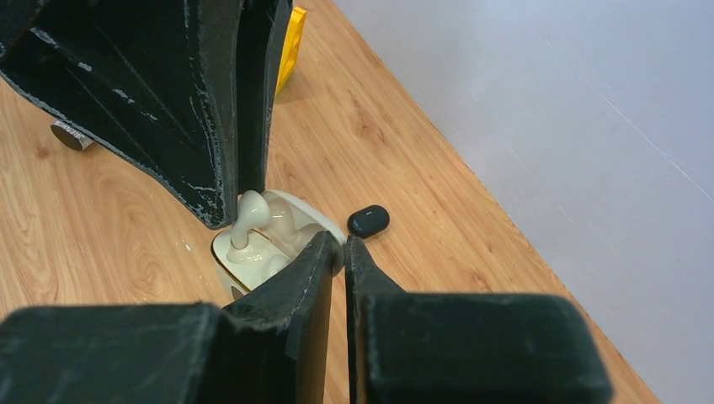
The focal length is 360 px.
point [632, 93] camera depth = 44.8cm.
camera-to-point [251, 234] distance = 14.7cm.
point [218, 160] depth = 11.5cm.
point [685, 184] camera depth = 43.6cm.
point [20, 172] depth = 39.0cm.
